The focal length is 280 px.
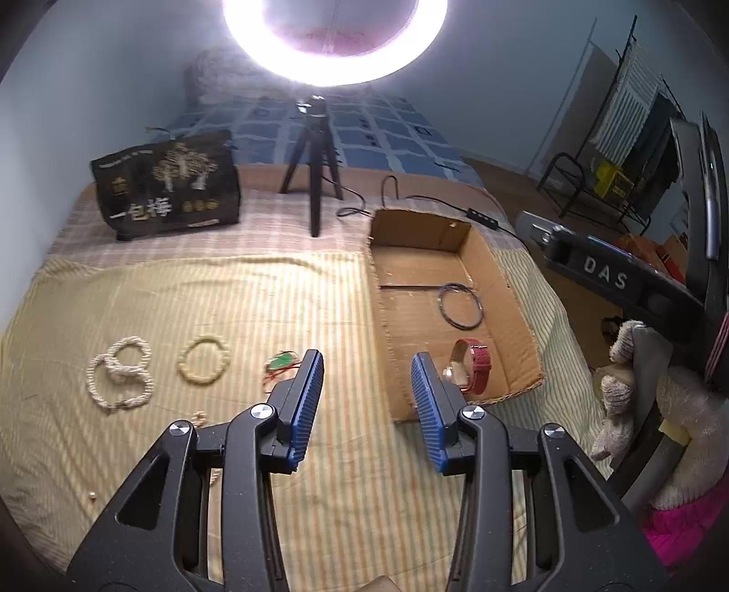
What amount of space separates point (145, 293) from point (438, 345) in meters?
0.38

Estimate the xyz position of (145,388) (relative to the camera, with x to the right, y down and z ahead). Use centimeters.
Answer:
(-23.3, 10.7, 21.6)

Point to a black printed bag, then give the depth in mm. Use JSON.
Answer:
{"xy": [166, 185], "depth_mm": 308}

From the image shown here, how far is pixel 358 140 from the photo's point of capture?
0.73 metres

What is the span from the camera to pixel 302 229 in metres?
0.42

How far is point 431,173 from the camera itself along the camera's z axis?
2.183 ft

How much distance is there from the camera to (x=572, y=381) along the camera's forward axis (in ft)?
1.07

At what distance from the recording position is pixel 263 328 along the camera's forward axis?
0.30 meters

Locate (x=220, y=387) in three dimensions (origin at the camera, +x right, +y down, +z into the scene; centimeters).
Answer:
(-14.6, 10.1, 24.5)

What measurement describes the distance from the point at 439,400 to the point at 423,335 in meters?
0.25

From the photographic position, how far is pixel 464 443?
70 millimetres

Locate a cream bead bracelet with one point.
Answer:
(203, 361)

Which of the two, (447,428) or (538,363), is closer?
(447,428)

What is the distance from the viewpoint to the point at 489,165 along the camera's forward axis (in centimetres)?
174.6

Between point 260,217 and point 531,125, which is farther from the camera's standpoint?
point 531,125

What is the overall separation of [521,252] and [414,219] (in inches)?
9.99

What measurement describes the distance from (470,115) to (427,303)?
5.648ft

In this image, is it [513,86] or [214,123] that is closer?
[214,123]

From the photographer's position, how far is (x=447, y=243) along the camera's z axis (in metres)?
0.42

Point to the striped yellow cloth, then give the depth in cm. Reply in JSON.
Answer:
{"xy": [228, 301], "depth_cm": 30.9}
